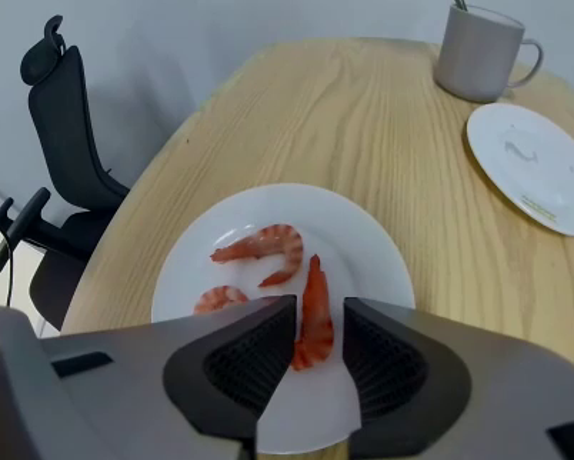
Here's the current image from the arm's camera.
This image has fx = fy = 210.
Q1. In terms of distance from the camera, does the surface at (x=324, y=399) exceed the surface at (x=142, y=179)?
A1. no

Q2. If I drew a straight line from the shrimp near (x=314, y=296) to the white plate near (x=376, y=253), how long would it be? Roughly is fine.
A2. 4 cm

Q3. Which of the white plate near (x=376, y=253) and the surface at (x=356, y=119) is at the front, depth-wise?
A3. the white plate near (x=376, y=253)

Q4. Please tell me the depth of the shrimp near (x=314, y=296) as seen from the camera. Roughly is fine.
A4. 11 cm

